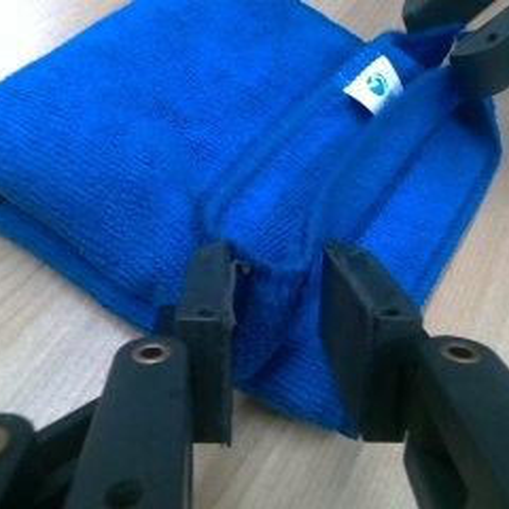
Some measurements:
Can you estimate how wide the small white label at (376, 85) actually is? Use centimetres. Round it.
Something like 1 centimetre.
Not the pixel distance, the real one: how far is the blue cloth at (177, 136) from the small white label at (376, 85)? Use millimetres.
About 68 millimetres apart.
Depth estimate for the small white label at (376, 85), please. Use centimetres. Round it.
Somewhere near 15 centimetres.
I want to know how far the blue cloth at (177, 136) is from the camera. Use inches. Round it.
It's 5 inches away.
